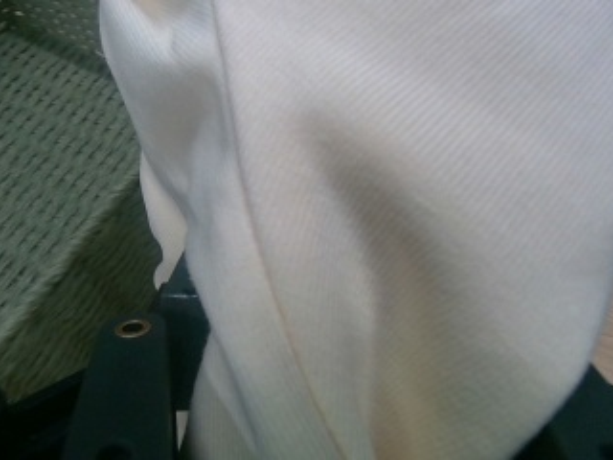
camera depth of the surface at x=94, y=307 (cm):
18.4
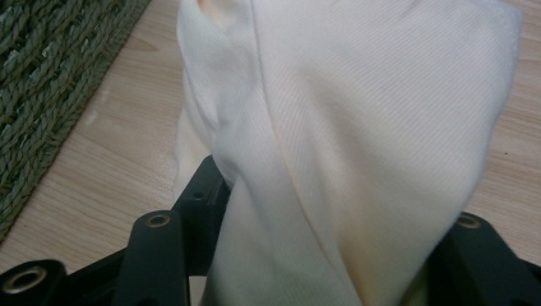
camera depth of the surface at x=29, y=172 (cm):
12.6
